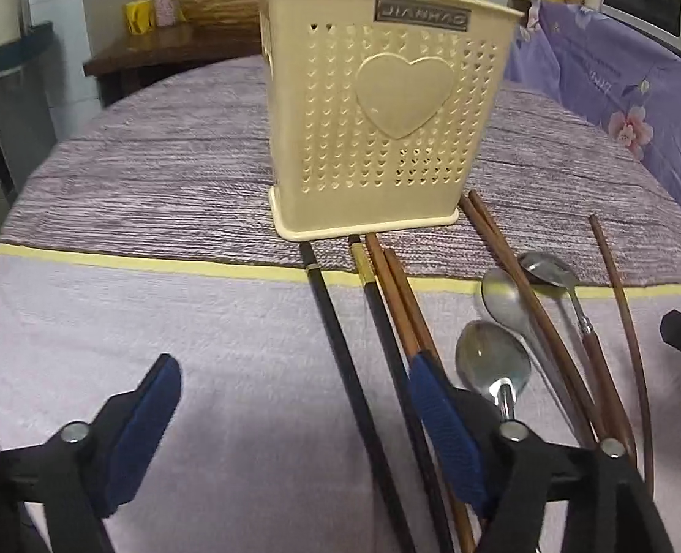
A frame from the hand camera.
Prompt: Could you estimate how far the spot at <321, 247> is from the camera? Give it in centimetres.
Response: Close to 23.3 cm.

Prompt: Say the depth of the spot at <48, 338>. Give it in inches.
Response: Depth: 6.4 in.

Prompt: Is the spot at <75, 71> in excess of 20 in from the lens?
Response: Yes

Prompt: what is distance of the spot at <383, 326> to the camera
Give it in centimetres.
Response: Maybe 19.3 cm.

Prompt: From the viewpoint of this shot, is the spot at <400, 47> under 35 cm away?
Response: Yes

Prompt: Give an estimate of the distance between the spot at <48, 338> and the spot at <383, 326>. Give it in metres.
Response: Approximately 0.187 m.

